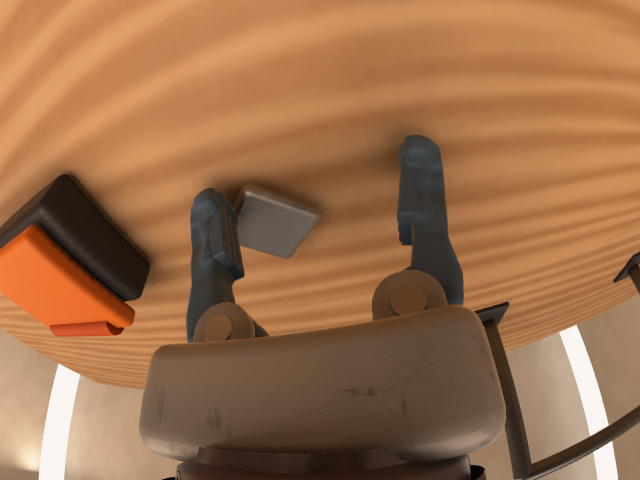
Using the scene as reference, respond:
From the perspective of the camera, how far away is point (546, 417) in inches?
50.56

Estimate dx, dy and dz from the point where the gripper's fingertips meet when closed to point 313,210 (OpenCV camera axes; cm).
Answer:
(0.1, 1.1, 1.6)

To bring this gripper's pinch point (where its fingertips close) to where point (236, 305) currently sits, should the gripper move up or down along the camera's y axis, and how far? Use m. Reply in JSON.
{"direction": "down", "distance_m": 0.043}

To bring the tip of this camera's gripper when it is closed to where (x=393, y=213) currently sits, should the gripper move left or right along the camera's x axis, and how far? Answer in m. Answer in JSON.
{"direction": "right", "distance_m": 0.042}

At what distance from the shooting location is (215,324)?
0.075m

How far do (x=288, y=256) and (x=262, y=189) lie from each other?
4.5cm

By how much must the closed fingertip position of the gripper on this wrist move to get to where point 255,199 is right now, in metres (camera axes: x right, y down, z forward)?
(-0.025, 0.007, 0.007)

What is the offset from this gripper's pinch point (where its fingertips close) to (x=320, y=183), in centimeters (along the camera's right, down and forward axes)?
(0.4, -0.1, 1.2)

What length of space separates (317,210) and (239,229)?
0.130ft

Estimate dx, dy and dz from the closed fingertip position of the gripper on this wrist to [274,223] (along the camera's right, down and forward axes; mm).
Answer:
(-18, 17, 19)

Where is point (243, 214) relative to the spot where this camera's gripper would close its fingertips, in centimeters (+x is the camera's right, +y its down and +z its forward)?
(-3.2, 1.3, 1.3)

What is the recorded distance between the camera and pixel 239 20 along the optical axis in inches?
3.01

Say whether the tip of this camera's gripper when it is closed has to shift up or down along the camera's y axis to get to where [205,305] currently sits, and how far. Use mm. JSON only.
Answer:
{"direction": "down", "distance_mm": 45}

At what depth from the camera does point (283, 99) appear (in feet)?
0.331

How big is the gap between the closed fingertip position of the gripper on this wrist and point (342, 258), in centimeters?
6.8

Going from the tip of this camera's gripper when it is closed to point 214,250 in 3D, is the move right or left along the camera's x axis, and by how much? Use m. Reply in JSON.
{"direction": "left", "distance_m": 0.032}

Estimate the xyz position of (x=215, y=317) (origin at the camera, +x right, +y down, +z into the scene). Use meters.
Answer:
(-0.029, 0.022, 0.076)

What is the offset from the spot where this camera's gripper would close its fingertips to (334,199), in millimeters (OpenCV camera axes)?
(11, 6, 20)

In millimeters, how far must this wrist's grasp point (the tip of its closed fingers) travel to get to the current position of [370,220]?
46

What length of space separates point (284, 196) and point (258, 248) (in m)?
0.036
